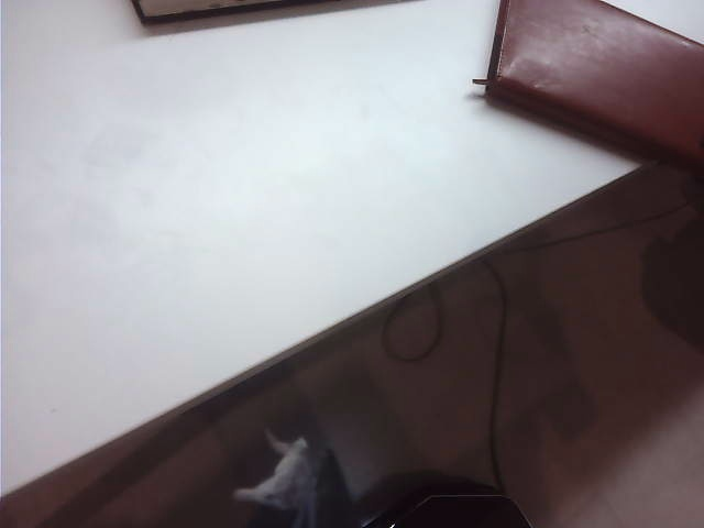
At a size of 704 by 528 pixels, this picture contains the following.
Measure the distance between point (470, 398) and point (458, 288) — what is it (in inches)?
9.96

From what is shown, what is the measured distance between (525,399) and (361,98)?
0.917 meters

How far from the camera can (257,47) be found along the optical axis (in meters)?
0.356

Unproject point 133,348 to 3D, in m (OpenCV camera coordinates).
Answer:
(-0.116, 0.042, 0.256)

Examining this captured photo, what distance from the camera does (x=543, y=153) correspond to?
0.389m

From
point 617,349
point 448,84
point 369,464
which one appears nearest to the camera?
point 448,84

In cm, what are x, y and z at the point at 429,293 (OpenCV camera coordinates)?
(15.8, 6.5, 115.5)

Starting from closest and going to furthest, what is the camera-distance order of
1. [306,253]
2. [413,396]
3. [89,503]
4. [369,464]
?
[306,253] → [89,503] → [369,464] → [413,396]

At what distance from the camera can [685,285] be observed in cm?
131.9

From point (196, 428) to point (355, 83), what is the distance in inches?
30.37

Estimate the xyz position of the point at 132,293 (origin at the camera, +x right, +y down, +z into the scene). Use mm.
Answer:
(-122, 15, 267)

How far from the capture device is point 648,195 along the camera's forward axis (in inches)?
56.14

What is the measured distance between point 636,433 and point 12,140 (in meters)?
1.251

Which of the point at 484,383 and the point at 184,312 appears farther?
the point at 484,383

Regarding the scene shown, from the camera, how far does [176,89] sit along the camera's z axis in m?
0.325

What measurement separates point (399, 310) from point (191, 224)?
859 mm

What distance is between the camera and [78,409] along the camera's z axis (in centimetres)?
23.9

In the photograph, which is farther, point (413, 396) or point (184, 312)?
point (413, 396)

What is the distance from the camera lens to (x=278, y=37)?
1.199ft

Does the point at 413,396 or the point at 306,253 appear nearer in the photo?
the point at 306,253

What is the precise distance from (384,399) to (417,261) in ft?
2.506

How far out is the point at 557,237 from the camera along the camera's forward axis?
1295 mm

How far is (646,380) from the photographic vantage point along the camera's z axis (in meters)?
1.182
